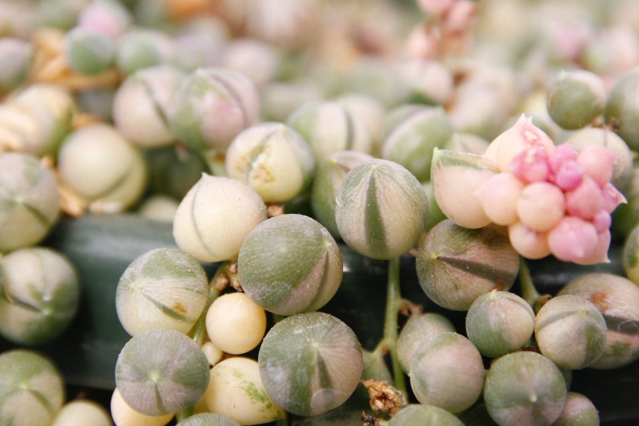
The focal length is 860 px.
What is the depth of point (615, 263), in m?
0.076
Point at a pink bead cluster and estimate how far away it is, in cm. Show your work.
Location: (552, 197)
Edges: (491, 147), (609, 243)
Apparent size = √((609 − 491)² + (243 − 147)²) = 152 px
True size ≈ 1.1 cm
Distance from the camera = focal length × true size ÷ apparent size = 860 × 1.1 ÷ 152 = 6.2 cm
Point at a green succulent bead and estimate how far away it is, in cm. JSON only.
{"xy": [619, 316], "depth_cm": 6.9}
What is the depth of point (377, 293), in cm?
7.4
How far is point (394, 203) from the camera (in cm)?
6.6
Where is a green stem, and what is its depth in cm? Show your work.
Location: (393, 323)
Edges: (391, 259), (406, 398)
Apparent size = √((406 − 391)² + (398 − 259)²) = 140 px
True size ≈ 1.2 cm
Distance from the camera = focal length × true size ÷ apparent size = 860 × 1.2 ÷ 140 = 7.4 cm
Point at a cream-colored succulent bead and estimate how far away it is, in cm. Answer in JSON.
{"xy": [217, 218], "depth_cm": 6.9}
